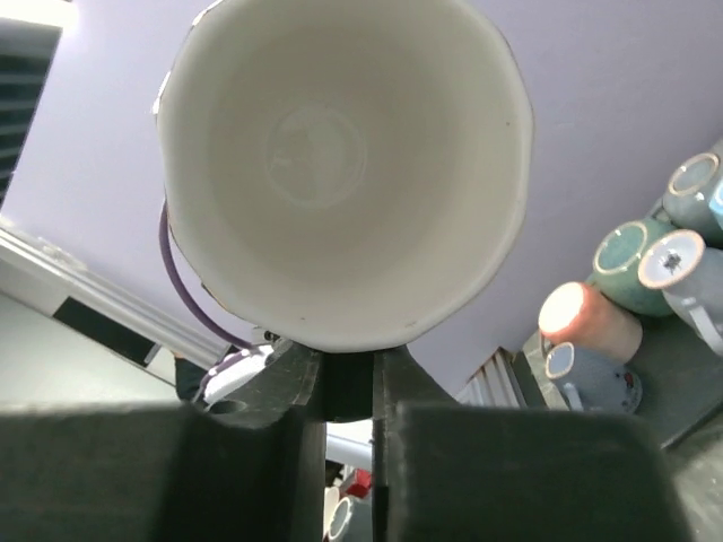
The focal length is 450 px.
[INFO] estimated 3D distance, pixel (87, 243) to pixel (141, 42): 14 inches
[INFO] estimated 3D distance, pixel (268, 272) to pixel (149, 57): 27 inches
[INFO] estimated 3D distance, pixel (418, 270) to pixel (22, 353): 131 inches
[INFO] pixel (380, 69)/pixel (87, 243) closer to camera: pixel (380, 69)
